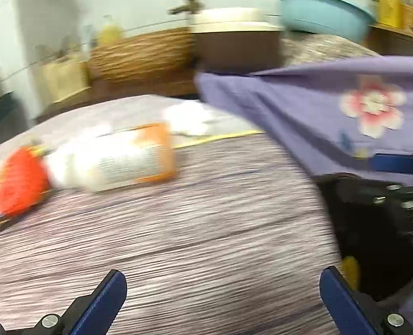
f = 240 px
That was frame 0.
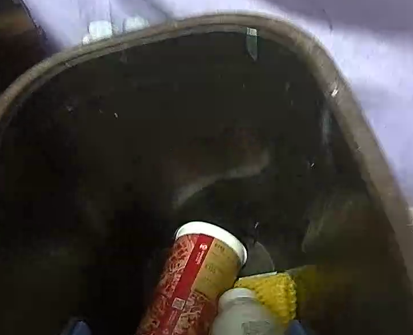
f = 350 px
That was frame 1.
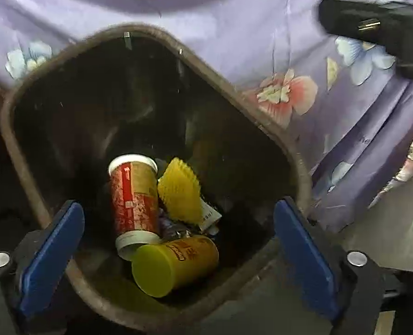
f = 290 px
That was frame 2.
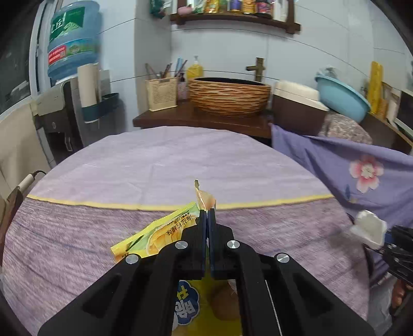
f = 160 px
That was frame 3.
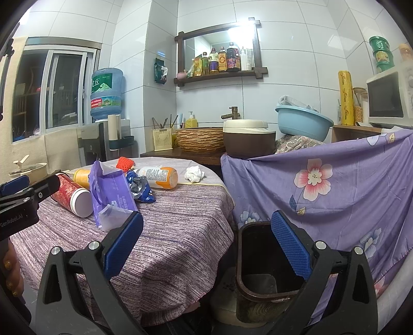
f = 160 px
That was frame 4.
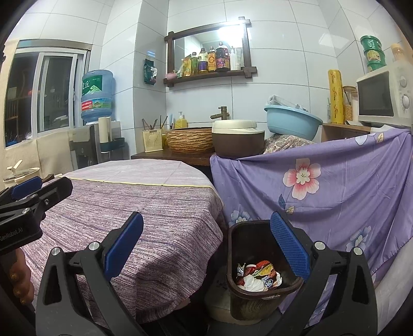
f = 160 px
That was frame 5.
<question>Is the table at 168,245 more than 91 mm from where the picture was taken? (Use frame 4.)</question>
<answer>Yes</answer>
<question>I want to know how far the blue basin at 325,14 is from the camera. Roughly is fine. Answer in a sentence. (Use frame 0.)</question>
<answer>That's 549 mm.</answer>
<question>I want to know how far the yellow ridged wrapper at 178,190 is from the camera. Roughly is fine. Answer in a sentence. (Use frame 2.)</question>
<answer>It's roughly 456 mm from the lens.</answer>
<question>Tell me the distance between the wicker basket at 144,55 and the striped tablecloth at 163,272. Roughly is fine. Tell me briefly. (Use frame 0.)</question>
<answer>approx 605 mm</answer>
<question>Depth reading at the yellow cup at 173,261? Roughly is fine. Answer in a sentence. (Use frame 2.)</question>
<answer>It's 332 mm away.</answer>
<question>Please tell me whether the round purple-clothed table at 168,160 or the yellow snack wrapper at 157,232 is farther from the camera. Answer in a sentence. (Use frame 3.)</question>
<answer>The round purple-clothed table is further away.</answer>
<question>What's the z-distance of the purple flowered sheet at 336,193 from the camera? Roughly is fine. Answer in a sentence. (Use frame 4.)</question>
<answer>The depth is 401 mm.</answer>
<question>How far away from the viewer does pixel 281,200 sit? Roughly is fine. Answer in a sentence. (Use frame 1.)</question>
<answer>It's about 298 mm away.</answer>
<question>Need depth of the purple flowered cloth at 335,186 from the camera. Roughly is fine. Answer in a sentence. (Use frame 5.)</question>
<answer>It's roughly 400 mm from the lens.</answer>
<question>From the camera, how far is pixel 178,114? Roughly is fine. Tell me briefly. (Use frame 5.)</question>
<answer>Roughly 1293 mm.</answer>
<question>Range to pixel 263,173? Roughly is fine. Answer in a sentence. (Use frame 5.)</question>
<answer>The depth is 651 mm.</answer>
